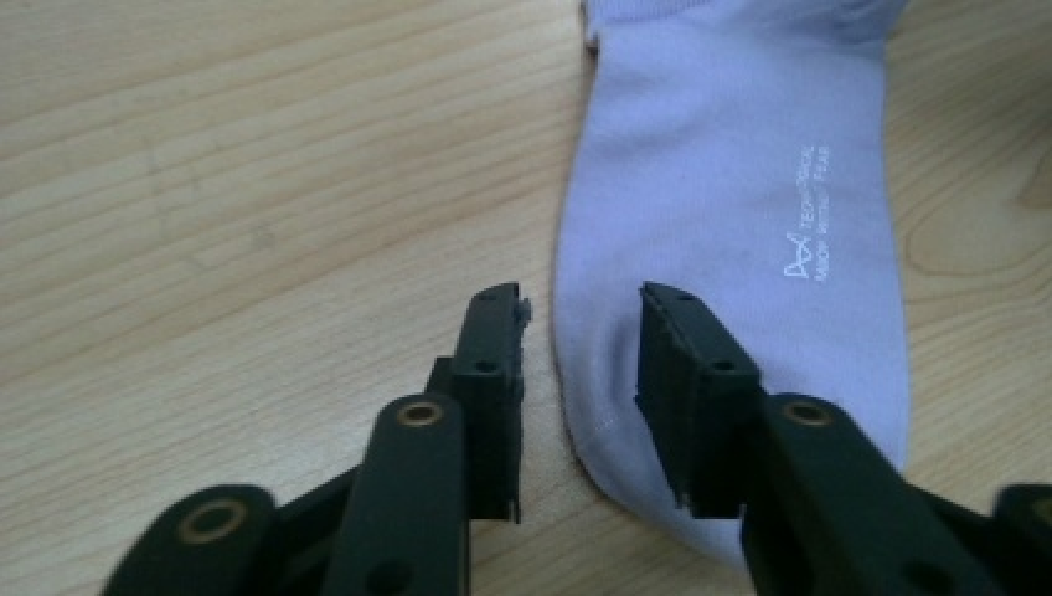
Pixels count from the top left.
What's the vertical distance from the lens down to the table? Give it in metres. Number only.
0.115
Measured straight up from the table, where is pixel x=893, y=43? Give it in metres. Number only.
0.000
